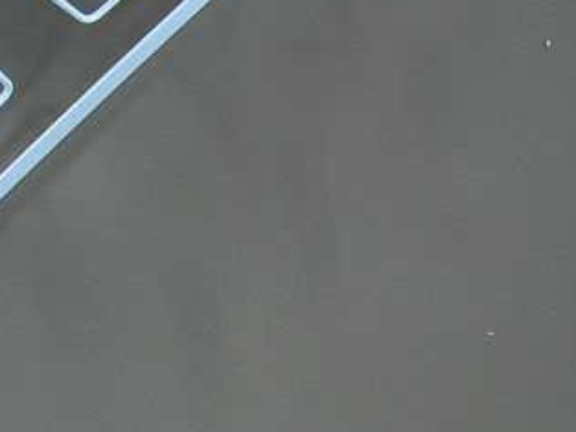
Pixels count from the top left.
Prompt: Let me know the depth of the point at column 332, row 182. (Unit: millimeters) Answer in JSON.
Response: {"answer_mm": 386}

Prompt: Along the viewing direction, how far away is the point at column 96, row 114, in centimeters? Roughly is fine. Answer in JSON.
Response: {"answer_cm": 41}

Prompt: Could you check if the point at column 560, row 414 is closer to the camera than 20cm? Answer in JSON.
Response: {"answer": false}

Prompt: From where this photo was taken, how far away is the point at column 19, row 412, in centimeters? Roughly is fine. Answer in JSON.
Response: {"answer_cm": 39}

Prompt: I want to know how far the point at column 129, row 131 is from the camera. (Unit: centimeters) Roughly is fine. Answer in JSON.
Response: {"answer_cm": 40}

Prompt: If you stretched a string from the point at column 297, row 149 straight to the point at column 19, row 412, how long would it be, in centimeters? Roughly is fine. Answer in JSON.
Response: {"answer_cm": 17}

